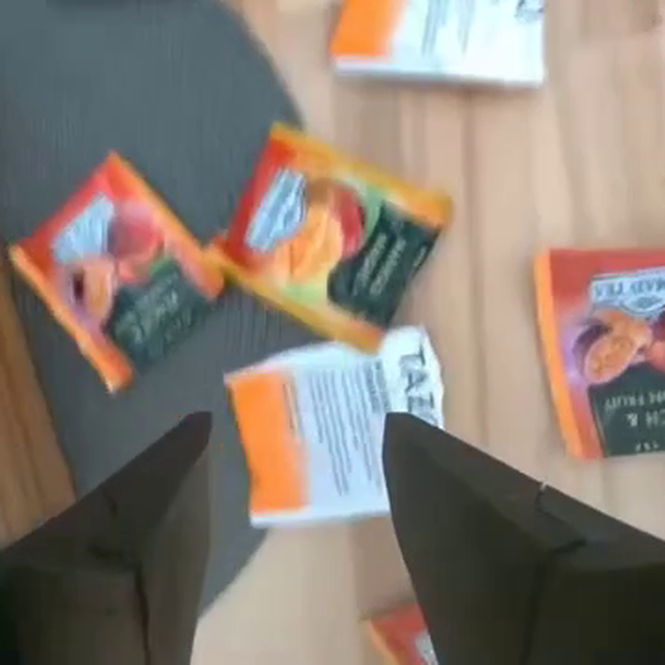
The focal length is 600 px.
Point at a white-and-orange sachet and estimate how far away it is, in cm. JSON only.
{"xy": [322, 429], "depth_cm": 22.3}
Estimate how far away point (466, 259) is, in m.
0.22
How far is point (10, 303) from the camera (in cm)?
25.8
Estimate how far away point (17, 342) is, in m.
0.25
